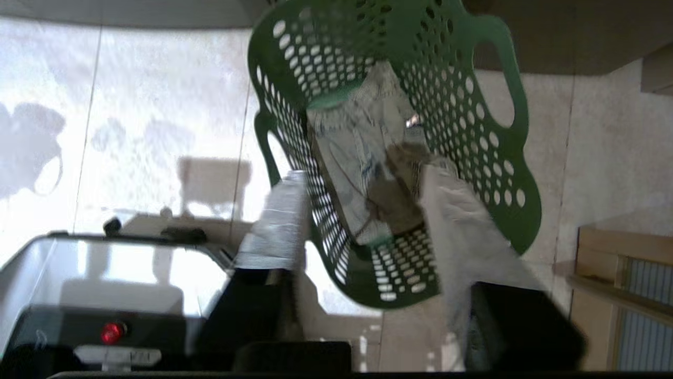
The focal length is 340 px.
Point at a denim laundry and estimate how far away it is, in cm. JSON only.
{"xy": [370, 150], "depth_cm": 64.4}
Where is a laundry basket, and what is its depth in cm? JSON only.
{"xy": [321, 40], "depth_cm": 50.3}
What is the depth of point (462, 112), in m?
0.470
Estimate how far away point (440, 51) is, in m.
0.474
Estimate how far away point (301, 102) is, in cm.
63.7
